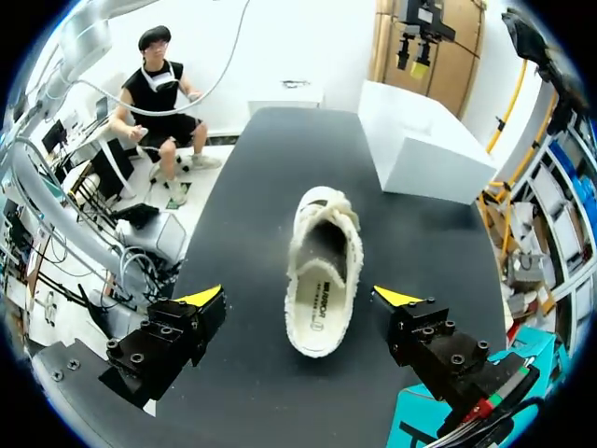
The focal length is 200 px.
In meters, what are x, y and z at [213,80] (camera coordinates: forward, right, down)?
(1.223, -0.711, -1.167)

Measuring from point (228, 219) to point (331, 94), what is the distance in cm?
137.8

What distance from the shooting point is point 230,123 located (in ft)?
5.20

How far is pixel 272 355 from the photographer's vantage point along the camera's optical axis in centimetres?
22.3

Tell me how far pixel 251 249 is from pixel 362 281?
18.5cm

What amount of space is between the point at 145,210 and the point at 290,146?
0.82 metres

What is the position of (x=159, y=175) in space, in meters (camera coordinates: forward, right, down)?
(1.511, -1.338, -0.439)

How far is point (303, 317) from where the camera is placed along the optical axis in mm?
227

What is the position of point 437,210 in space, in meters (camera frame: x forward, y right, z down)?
(0.371, 0.321, -0.024)

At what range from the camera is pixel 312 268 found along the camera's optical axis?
219mm

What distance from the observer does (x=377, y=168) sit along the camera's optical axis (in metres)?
0.43

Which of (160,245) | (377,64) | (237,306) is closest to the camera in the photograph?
(237,306)

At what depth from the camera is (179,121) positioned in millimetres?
1100

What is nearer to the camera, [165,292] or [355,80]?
[165,292]

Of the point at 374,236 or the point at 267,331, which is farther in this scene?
the point at 374,236

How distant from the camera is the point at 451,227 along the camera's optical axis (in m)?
0.35

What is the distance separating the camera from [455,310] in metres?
0.24

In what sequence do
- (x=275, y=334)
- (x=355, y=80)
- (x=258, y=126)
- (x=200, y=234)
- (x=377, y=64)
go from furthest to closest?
(x=355, y=80)
(x=377, y=64)
(x=258, y=126)
(x=200, y=234)
(x=275, y=334)

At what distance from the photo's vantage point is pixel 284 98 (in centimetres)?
101.4

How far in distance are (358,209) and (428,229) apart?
159mm

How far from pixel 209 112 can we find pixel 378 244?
1830mm

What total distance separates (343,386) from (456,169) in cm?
44.8

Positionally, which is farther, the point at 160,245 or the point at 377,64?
the point at 377,64
